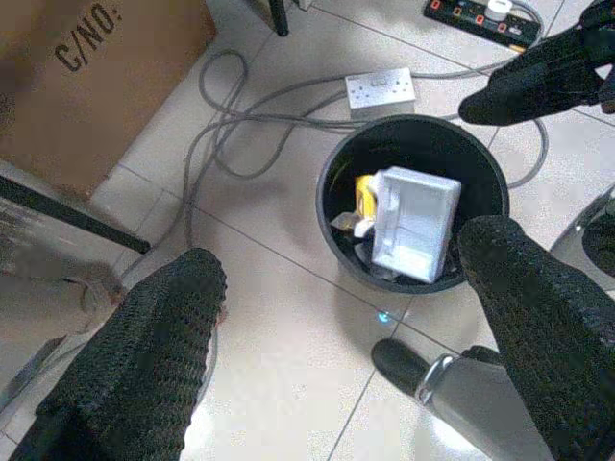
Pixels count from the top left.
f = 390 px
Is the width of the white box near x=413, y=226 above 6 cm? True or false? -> true
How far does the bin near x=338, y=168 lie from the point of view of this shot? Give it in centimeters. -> About 55.7 cm from the camera.
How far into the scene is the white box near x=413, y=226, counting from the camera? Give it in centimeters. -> Roughly 55.2 cm.
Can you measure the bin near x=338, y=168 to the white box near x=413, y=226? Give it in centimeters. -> Close to 13.3 cm.
